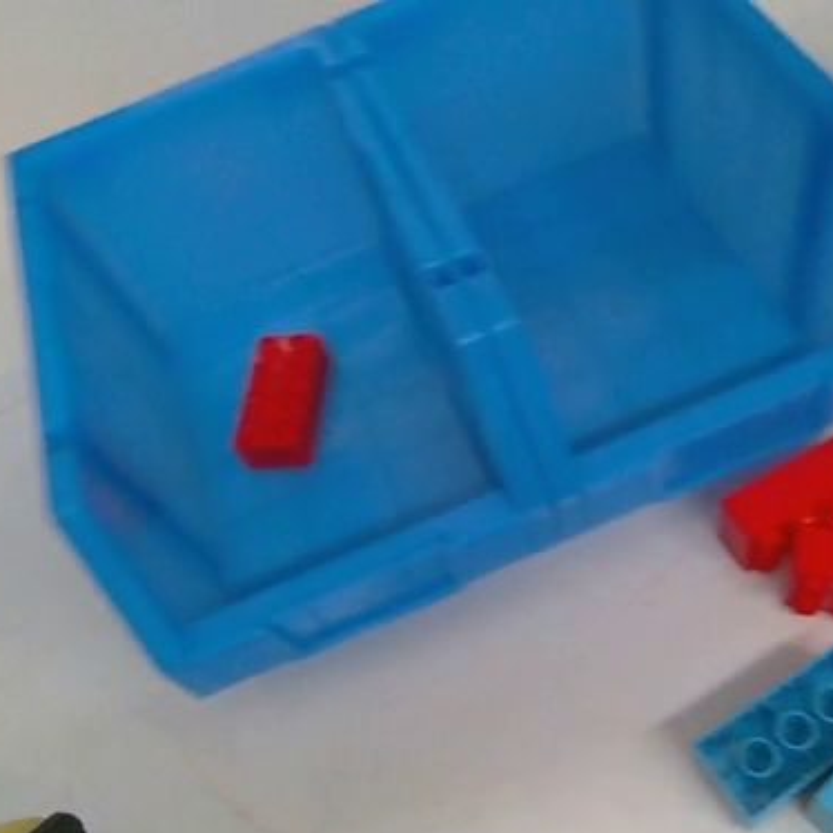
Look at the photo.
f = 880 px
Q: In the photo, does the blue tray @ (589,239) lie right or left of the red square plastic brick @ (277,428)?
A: right
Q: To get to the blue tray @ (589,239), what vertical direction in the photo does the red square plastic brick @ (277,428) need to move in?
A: up
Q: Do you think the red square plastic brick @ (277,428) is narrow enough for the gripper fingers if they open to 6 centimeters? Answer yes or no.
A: Yes
